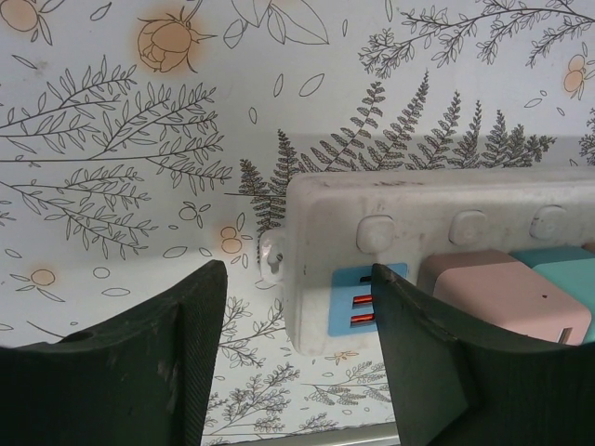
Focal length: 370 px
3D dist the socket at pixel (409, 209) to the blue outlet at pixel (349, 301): 4.5cm
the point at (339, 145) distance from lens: 15.8cm
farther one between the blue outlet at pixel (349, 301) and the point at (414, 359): The blue outlet at pixel (349, 301)
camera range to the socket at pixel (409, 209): 14.3cm
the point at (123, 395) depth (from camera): 6.5cm
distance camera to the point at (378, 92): 15.3cm
